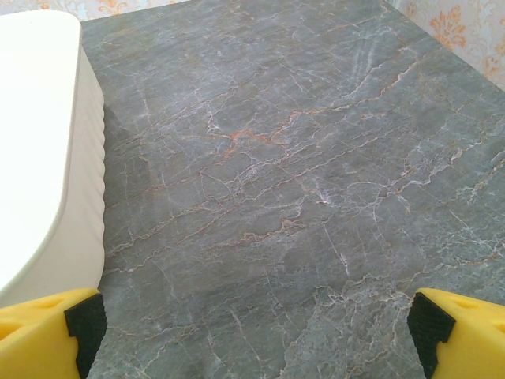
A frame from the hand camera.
Find the gripper displacement, left-right and up-down in the camera view, that aligns it with the white tub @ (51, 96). Answer in cm. Digits only. Use signs: + is right and down.

[-10.8, -4.5]

After going 24 centimeters forward, am I still short of the white tub?

nope

